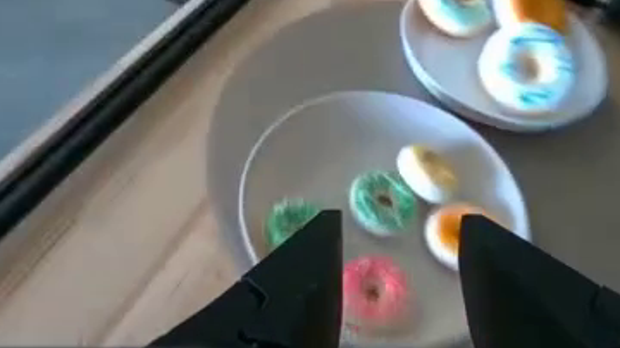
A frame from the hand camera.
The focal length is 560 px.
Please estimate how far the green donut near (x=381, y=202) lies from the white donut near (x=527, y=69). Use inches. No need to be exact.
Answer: 8 in
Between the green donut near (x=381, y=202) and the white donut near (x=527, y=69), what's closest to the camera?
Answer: the green donut
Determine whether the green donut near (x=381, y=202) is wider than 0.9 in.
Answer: yep
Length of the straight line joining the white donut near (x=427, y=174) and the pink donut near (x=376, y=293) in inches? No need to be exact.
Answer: 4 in
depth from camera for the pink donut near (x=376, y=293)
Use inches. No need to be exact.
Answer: 14 in
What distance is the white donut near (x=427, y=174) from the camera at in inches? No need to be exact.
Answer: 15 in
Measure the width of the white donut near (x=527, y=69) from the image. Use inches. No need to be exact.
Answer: 3 in
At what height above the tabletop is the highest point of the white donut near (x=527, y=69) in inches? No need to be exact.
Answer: 2 in
